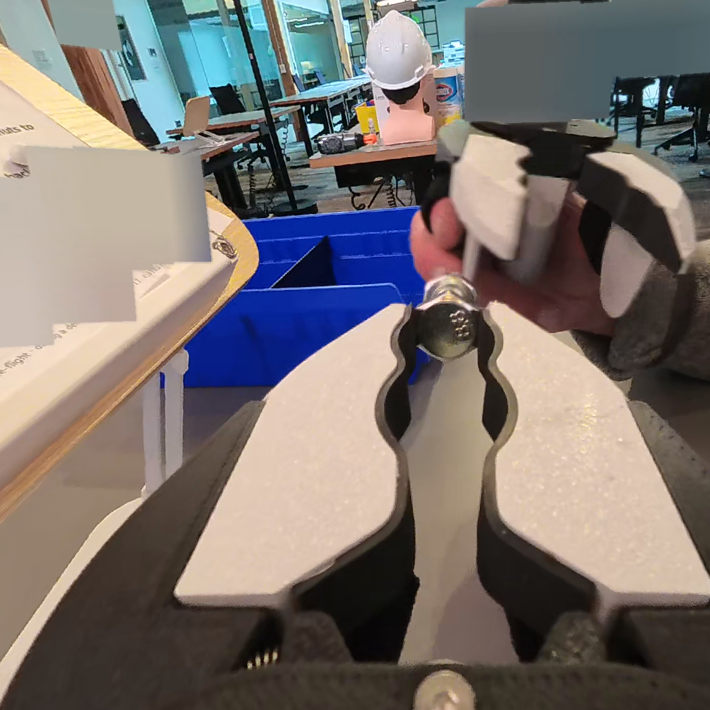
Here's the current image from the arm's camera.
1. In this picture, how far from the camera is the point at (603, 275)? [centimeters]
21.0
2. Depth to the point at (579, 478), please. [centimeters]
7.3
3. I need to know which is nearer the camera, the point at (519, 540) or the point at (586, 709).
point at (586, 709)
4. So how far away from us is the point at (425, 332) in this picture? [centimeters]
13.3
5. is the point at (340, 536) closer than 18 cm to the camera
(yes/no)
Yes
